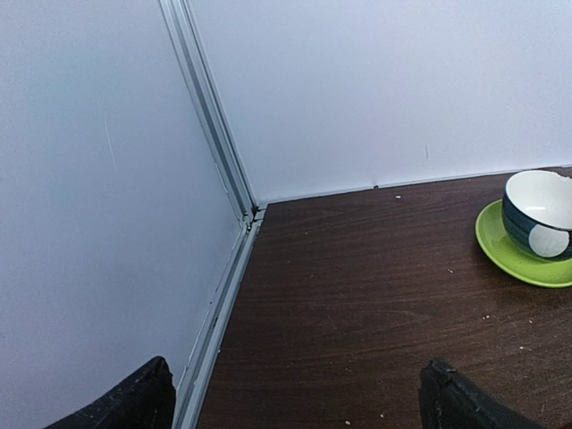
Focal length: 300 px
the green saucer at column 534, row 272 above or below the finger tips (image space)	above
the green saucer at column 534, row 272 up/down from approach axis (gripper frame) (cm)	5.1 down
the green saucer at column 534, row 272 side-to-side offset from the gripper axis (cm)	23.6 to the right
